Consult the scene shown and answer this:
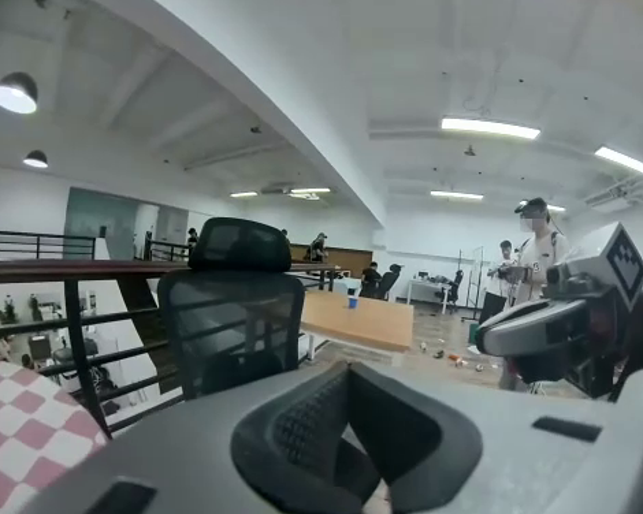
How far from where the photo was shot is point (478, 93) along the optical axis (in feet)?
6.35

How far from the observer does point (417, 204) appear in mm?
5365

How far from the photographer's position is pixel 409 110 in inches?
107.61

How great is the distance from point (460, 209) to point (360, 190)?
3.44m

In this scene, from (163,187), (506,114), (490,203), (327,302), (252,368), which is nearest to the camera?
(252,368)

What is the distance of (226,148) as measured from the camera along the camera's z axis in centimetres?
481.0

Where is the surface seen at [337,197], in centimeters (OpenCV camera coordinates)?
(47.3, -187.9, 633.8)

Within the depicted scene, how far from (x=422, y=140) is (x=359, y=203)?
5.637 ft

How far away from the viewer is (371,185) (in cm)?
400.3

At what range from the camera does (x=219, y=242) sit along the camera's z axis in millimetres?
671

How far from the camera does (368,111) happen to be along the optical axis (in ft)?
9.83

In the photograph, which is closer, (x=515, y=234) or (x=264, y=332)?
(x=264, y=332)

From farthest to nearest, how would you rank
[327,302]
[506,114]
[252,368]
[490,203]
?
[490,203]
[506,114]
[327,302]
[252,368]

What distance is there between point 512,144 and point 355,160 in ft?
9.60

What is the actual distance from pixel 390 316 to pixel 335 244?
524.5 cm

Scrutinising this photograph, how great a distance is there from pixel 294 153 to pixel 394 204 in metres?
3.09

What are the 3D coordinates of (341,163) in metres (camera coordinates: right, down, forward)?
(0.241, -1.230, 2.559)

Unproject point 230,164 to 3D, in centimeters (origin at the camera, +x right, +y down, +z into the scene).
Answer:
(-268.8, -267.7, 560.0)

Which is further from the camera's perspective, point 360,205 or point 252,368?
point 360,205

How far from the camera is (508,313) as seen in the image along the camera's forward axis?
0.518 feet

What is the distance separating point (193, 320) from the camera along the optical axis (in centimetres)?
59.9

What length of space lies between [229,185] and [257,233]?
7.18 meters

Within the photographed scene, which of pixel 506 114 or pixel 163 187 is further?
pixel 163 187
